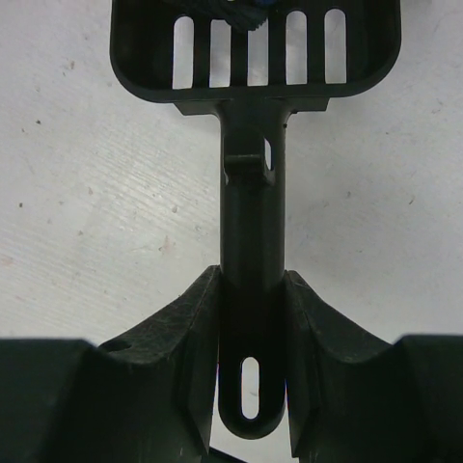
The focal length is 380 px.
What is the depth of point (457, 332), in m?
0.249
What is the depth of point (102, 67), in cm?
20.4
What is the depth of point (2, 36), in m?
0.199
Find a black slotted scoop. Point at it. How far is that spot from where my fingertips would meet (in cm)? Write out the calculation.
Where the fingertips would meet: pixel (252, 278), depth ≈ 14.9 cm
Black slotted scoop: pixel (253, 113), depth ≈ 12.8 cm
Forward = object depth − fingertip depth = 12.8 − 14.9 = -2.1 cm
Right of the fingertips ≈ 0.0 cm
Down from the fingertips ≈ -5.8 cm
Total distance = √(forward² + right² + down²) = √((-2.1)² + 0.0² + (-5.8)²) = 6.2 cm
